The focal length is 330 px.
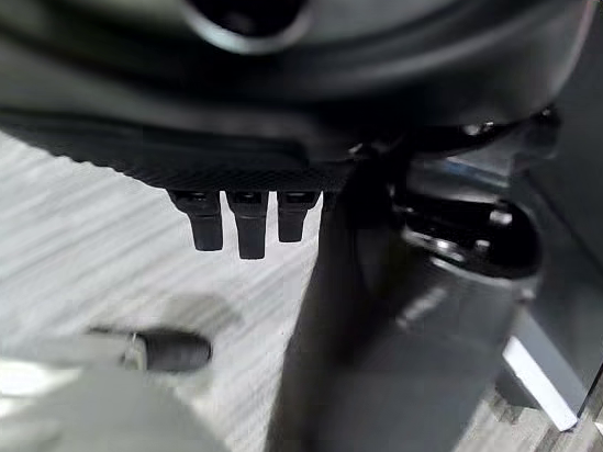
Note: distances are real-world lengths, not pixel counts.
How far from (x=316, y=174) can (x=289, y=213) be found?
0.230 ft

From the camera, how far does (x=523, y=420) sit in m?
0.769

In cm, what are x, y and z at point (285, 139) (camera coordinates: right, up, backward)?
(-0.3, 1.5, -5.9)

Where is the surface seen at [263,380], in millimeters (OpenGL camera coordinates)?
(-69, -279, -603)

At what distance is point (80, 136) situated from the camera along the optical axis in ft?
0.200

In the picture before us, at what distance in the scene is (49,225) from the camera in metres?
0.545

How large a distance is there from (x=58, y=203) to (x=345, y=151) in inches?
25.43

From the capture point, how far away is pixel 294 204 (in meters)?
0.125

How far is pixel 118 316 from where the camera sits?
54.8 centimetres

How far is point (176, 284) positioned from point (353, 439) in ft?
1.867

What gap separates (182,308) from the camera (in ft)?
1.911

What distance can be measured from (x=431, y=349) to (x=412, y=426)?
21 millimetres

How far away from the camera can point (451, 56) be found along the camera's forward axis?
47 millimetres

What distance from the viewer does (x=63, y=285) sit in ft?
1.749

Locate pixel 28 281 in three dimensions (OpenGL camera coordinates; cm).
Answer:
(-42.9, -8.7, -51.9)

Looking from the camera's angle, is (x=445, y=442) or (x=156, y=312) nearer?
(x=445, y=442)

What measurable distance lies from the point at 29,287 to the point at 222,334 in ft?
1.017

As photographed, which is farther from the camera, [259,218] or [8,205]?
[8,205]

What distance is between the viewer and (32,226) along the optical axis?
537 millimetres

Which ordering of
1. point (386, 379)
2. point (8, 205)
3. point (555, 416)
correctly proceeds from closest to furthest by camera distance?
point (386, 379), point (8, 205), point (555, 416)

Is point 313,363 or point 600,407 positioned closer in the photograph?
point 313,363

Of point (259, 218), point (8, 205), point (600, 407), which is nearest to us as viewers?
point (259, 218)

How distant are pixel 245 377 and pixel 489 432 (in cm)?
56.0
